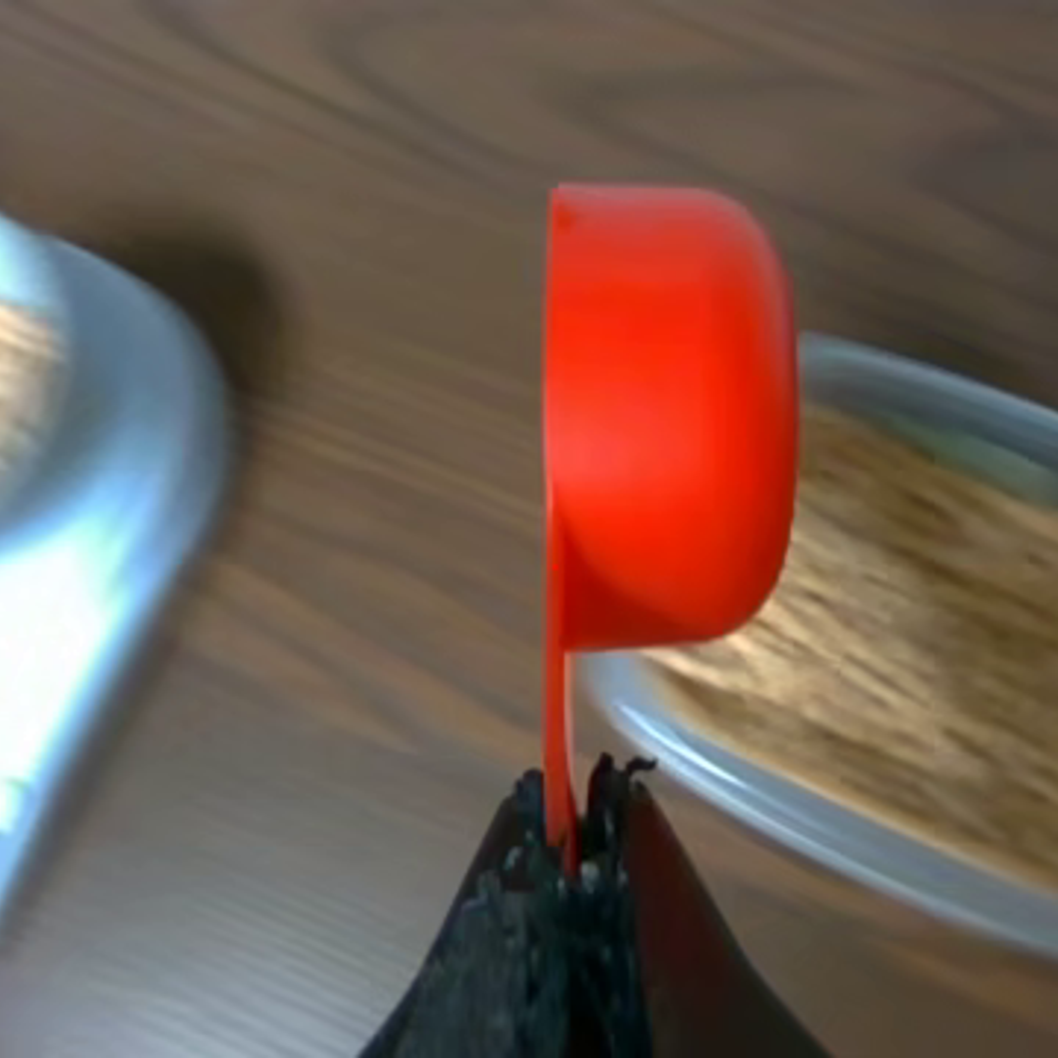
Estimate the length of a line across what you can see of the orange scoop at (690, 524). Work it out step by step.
True span ≈ 2.8 cm
Opposite edges: (548, 524), (789, 524)
Span in the image = 789 - 548 = 241 px
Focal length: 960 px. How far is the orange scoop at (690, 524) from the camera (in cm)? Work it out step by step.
Distance from the camera = focal length * true span / span in the image = 960 * 2.8 / 241 = 11.2 cm
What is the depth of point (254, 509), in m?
0.322
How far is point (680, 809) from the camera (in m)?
0.284
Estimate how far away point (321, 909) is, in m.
0.281
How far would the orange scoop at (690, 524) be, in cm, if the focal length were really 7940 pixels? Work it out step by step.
Distance from the camera = focal length * true span / span in the image = 7940 * 2.8 / 241 = 92.2 cm
